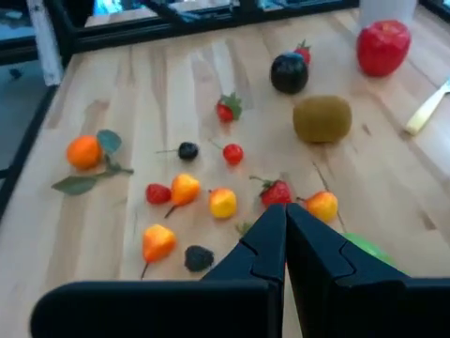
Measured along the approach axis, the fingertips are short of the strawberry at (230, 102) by 31.8 centimetres.
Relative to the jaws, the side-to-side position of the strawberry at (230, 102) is 5.2 centimetres to the left.
